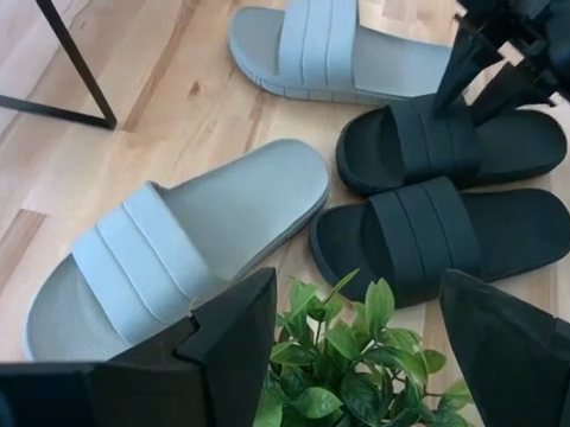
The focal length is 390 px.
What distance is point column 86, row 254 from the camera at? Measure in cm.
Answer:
25.9 cm
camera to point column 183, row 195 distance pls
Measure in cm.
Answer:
31.5 cm
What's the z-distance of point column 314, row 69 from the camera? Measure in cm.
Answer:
36.5 cm
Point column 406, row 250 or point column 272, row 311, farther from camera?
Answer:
point column 406, row 250
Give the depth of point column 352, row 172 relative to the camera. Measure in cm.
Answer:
33.9 cm
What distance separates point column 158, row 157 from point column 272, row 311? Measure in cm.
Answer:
28.8 cm
